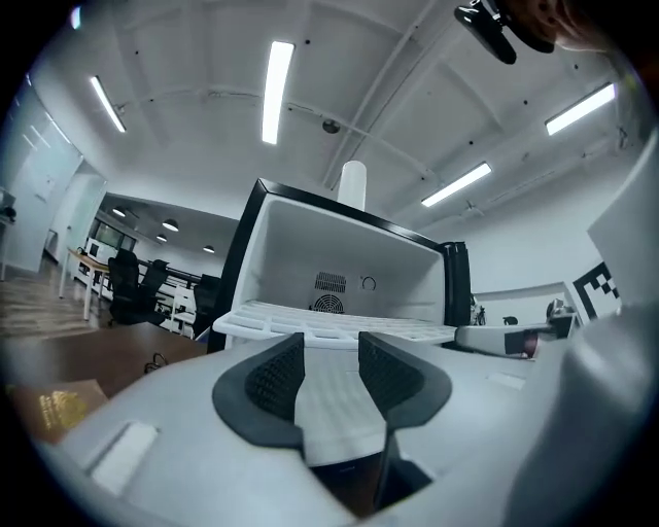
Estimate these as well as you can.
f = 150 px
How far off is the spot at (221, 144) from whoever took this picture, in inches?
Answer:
roughly 79.7 in
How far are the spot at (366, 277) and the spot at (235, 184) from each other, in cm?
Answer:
roughly 282.2 cm
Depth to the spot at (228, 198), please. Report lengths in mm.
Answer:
roughly 2175 mm
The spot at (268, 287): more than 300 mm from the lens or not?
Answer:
yes
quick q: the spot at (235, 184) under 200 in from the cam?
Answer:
yes
